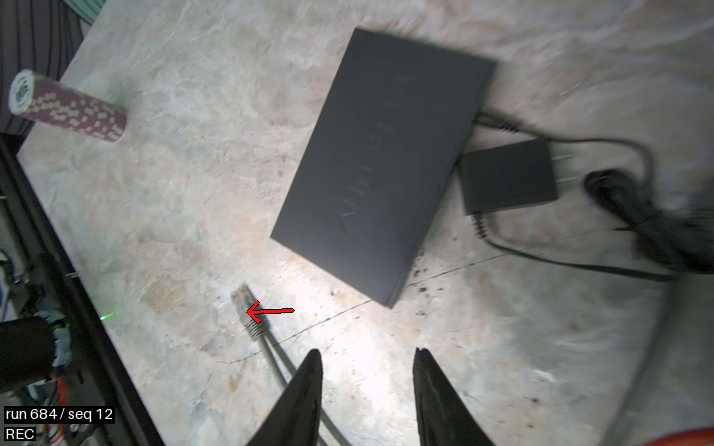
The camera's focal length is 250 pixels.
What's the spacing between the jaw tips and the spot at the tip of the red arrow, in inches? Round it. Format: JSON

{"value_in": 6}

